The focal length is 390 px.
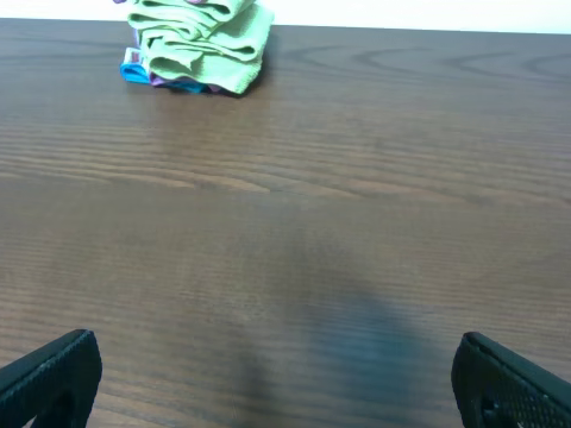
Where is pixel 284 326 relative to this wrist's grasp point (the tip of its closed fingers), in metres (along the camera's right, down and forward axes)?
(0.003, 0.036, 0.144)

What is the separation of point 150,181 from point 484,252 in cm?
26.9

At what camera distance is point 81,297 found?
249 mm

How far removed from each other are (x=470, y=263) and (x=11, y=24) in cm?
68.4

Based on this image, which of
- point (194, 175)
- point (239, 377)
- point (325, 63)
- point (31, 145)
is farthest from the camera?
point (325, 63)

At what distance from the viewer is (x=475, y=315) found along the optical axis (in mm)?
247

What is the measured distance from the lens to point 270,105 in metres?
0.412

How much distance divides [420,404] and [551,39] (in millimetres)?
553

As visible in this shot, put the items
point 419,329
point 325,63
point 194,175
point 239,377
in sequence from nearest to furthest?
point 239,377, point 419,329, point 194,175, point 325,63

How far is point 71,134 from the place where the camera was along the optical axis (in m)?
0.372

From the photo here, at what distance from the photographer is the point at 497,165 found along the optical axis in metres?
0.349

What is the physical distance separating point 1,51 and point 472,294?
0.614 meters

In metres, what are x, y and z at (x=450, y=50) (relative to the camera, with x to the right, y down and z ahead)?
(0.215, -0.214, 0.509)

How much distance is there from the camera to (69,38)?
20.56 inches

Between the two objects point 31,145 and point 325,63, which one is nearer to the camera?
point 31,145

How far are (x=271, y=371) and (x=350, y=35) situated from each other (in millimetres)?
473

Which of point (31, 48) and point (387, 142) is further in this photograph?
point (31, 48)

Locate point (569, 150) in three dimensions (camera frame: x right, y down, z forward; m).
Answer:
(0.265, -0.060, 0.366)

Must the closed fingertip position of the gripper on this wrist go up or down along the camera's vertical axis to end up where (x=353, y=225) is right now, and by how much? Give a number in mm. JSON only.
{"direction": "up", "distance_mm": 25}

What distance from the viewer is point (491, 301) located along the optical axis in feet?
0.833

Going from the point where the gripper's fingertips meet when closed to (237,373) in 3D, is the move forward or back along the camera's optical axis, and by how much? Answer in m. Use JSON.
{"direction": "forward", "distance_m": 0.123}

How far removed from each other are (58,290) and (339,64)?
393 mm

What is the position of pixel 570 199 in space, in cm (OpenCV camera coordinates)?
(23.3, -1.2, 32.1)

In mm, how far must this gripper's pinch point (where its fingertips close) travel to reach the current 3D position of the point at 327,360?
142

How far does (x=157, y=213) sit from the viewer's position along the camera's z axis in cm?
30.1

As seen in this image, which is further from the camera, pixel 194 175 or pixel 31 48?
pixel 31 48

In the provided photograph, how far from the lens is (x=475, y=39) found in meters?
0.533
